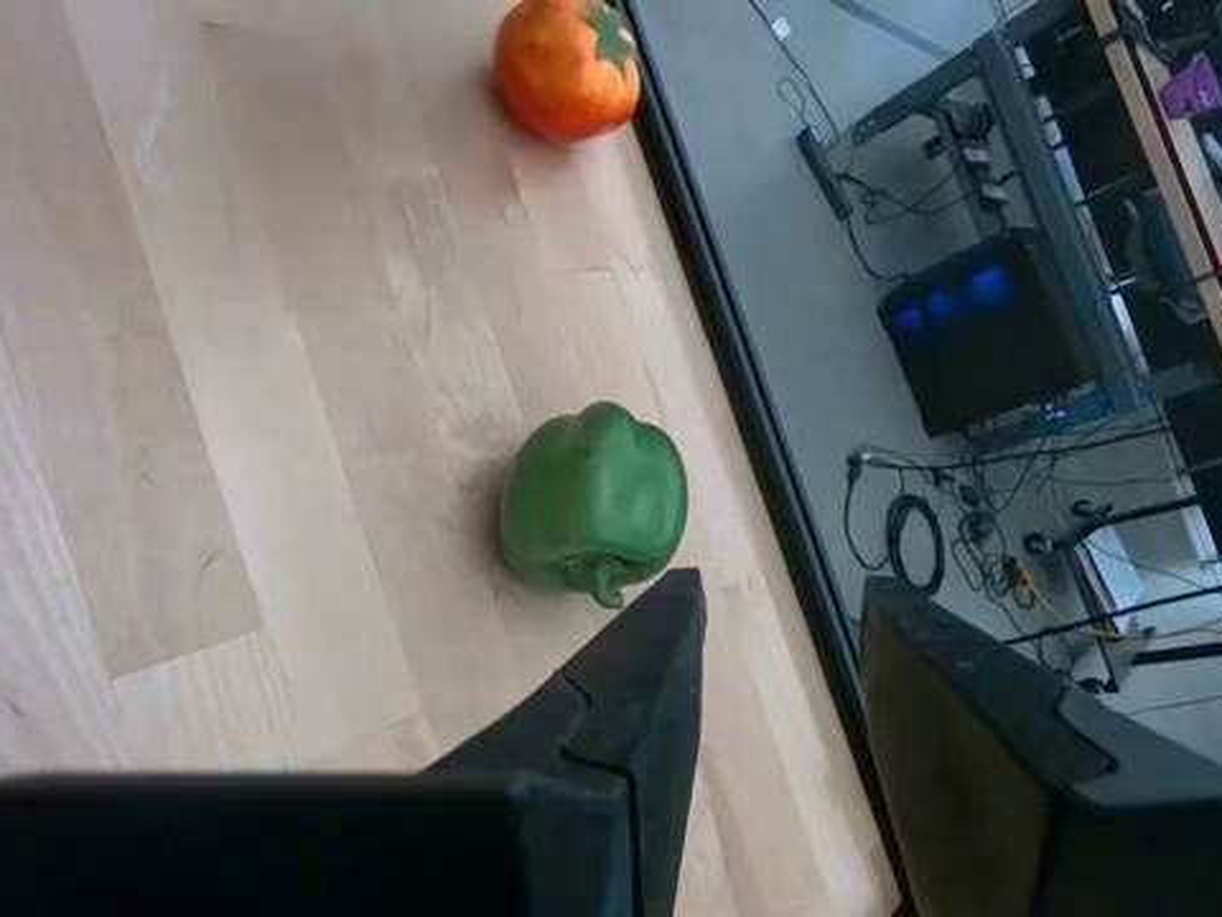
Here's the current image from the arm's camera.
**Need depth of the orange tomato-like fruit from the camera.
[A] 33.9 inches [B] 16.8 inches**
[B] 16.8 inches

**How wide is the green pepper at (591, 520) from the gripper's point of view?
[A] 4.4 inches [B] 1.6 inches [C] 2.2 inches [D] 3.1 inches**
[D] 3.1 inches

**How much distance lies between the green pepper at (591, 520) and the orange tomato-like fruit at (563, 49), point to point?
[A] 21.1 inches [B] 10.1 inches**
[B] 10.1 inches

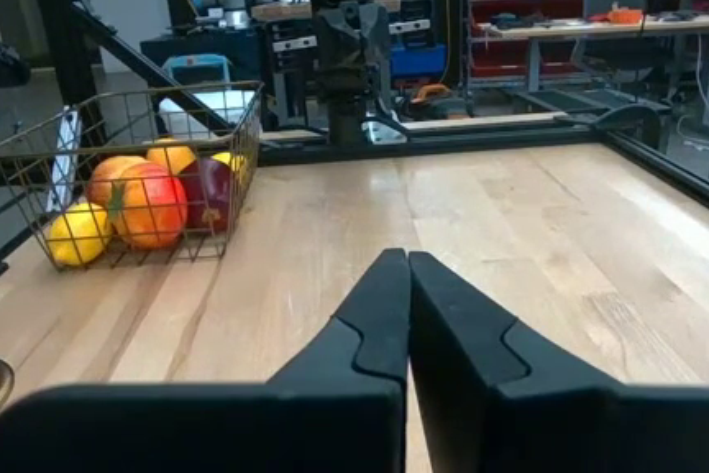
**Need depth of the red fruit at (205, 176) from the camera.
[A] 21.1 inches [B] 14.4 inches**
[A] 21.1 inches

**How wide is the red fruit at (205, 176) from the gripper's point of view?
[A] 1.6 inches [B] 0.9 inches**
[A] 1.6 inches

